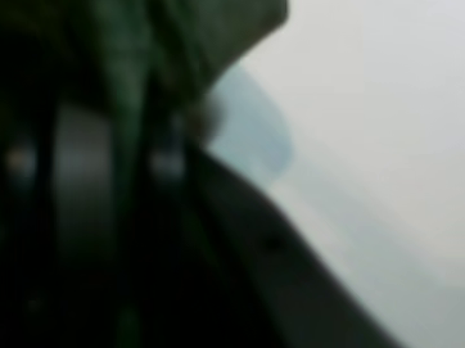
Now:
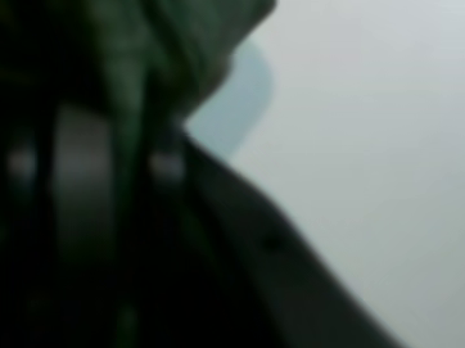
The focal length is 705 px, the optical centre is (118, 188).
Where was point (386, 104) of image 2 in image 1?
[417, 128]
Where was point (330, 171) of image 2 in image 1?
[364, 194]
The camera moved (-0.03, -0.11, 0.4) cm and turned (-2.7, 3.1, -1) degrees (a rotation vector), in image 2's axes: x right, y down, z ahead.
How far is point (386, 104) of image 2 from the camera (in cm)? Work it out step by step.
Match in image 1: (417, 128)
Lens distortion: small
Without the rotation = (417, 128) rotated by (2.7, -3.1, 1) degrees = (376, 101)
Shift in x = 376 - 386 = -10 px
Pixels from centre = 376 - 118 = 258 px
Depth = (focal length * move right - pixels from centre * move ahead) / shift = (705 * (-0.03) - 258 * 0.4) / (-10) = (-21.15 - 103.2) / (-10) = -124.35 / (-10) = 12.4 cm
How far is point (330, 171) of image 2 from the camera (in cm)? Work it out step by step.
Match in image 1: (364, 194)
Lens distortion: small
Without the rotation = (364, 194) rotated by (2.7, -3.1, 1) degrees = (322, 165)
Shift in x = 322 - 330 = -8 px, too small to triangulate
Estimated depth ≈ 12.5 cm
